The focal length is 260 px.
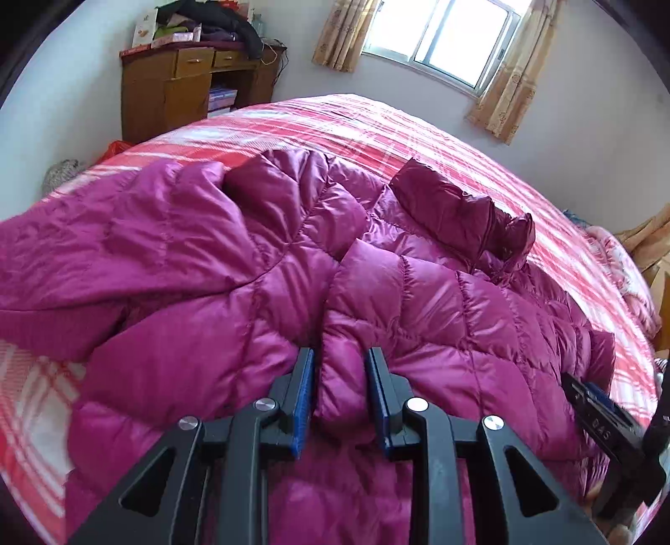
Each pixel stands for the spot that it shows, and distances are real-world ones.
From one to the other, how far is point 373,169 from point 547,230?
1.584ft

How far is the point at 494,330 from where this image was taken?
133 millimetres

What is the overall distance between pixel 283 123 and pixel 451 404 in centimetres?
40.2

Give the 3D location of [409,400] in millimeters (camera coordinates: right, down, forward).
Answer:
(24, 38, 78)

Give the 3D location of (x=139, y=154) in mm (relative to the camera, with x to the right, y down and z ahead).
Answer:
(-213, -142, 186)

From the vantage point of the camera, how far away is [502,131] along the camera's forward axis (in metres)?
1.30

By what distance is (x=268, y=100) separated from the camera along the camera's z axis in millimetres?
1572

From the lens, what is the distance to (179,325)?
0.317ft

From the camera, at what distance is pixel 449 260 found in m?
0.20

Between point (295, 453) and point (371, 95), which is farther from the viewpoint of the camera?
point (371, 95)

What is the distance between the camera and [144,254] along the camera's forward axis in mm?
103

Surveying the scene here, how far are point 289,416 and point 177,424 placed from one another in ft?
0.12

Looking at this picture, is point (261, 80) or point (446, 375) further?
point (261, 80)

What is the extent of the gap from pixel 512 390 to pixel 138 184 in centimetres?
25.9

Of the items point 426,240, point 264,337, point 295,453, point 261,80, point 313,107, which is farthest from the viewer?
point 261,80

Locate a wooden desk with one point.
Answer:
[180, 87]

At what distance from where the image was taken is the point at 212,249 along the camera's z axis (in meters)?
0.12

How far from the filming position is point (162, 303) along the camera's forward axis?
100 mm
